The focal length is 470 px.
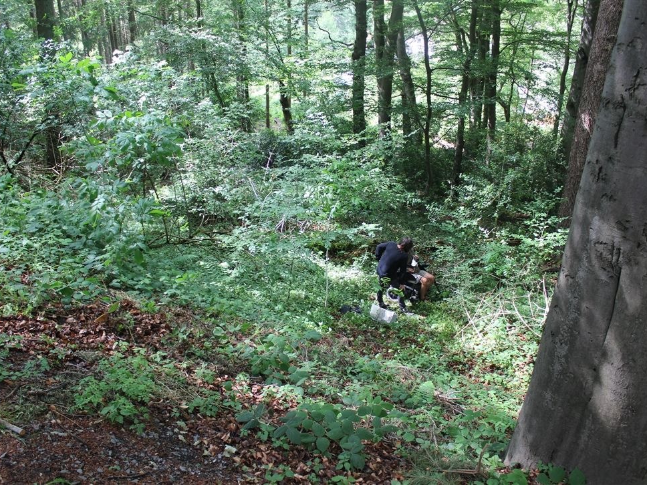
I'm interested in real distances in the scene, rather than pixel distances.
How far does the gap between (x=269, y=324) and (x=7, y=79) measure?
6.36 m

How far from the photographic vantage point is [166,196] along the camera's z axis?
33.9ft

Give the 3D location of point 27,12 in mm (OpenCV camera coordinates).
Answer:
(-11035, -8569, 17116)

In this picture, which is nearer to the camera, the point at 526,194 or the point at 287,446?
the point at 287,446

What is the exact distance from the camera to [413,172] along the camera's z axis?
1613cm

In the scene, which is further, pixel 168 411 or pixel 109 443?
pixel 168 411

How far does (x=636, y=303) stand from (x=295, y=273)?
19.5 ft

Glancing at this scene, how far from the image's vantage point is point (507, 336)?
6.78 metres

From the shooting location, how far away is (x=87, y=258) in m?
5.21

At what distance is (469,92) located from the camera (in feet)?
52.5

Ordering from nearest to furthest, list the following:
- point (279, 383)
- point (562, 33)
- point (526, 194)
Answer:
point (279, 383) → point (526, 194) → point (562, 33)

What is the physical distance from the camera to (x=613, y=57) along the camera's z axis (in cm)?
274

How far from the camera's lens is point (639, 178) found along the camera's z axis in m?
2.62

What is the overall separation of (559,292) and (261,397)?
242 cm

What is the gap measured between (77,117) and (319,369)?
4821mm

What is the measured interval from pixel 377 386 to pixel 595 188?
2894mm

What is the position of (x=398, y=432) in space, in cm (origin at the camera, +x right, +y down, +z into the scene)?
(59, 150, 371)

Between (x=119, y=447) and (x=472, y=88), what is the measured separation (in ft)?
51.1

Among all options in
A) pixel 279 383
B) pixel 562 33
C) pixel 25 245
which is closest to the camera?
pixel 279 383

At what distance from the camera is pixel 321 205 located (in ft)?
23.8

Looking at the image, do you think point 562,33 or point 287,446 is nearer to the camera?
point 287,446

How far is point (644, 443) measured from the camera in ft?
9.59

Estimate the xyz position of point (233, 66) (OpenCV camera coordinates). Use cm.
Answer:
(-300, -587, 1549)
